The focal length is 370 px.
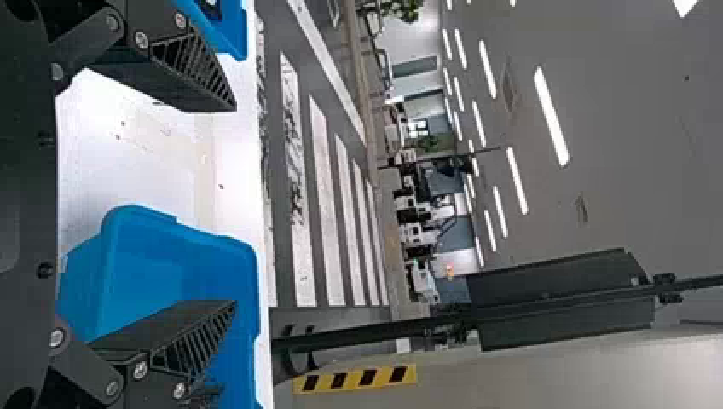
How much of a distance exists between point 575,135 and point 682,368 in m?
2.643

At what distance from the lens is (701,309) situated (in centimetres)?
247.2

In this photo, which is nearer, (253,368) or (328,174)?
(253,368)

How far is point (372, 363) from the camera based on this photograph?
2.511m

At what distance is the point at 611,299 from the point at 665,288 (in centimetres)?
19.4

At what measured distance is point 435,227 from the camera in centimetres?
901.5

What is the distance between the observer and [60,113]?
353 millimetres

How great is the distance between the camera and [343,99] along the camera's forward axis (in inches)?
230.43

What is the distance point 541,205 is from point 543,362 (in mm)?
3896

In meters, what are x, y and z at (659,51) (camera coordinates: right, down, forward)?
(1.973, -1.023, 2.484)

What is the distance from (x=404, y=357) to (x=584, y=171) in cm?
281.5

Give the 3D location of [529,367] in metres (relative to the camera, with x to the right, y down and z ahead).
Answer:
(0.930, 0.945, 2.110)

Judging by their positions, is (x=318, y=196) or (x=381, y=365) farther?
(x=318, y=196)

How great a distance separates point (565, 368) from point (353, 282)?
2.642 meters

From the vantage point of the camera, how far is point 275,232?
2559 millimetres

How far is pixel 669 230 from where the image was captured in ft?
8.873

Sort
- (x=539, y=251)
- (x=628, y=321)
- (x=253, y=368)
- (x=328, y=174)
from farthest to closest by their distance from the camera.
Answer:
(x=539, y=251)
(x=328, y=174)
(x=628, y=321)
(x=253, y=368)

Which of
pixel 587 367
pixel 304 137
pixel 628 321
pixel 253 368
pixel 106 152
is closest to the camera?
pixel 106 152

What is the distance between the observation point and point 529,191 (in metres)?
5.999

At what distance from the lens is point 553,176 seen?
4.867m

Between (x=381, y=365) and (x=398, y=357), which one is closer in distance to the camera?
(x=381, y=365)

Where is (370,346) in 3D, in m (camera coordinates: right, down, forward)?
(0.044, 1.794, 4.599)

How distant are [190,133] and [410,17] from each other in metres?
8.163
